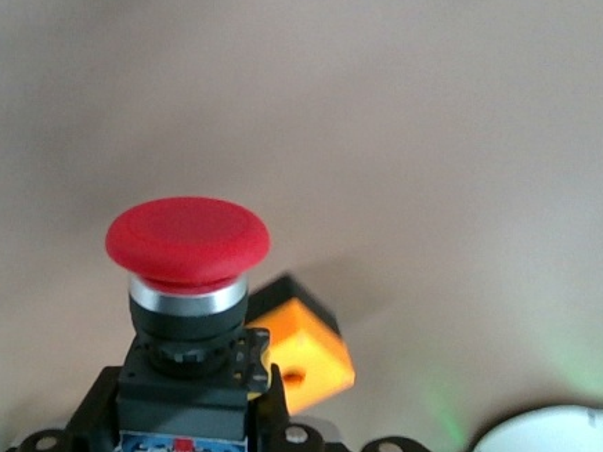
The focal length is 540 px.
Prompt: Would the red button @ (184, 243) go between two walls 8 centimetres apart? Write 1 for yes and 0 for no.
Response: 1

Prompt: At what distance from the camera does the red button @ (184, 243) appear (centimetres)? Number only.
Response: 12.7

